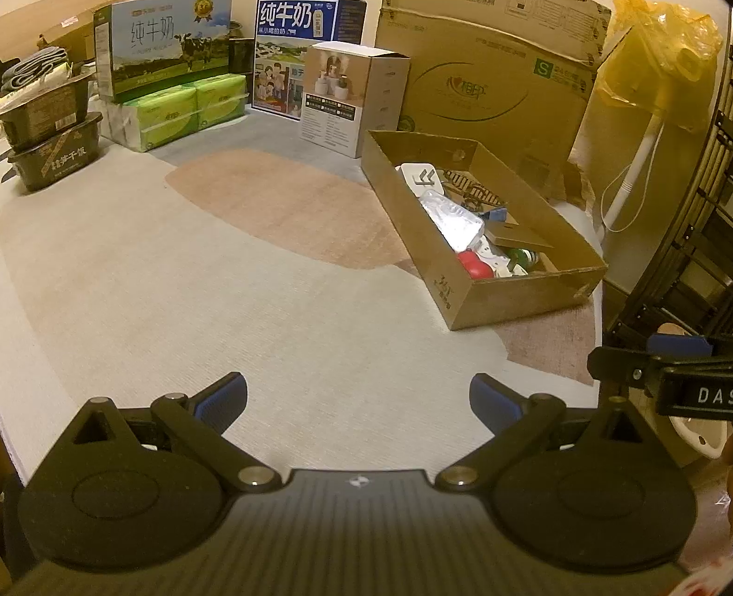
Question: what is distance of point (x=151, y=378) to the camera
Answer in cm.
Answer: 23 cm

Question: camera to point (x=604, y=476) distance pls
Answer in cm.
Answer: 5 cm

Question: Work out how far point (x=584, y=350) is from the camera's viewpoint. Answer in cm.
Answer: 33 cm

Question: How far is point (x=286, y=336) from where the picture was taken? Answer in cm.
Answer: 29 cm

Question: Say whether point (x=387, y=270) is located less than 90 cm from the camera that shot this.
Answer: Yep

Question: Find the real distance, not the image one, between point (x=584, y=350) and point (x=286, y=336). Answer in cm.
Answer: 31 cm

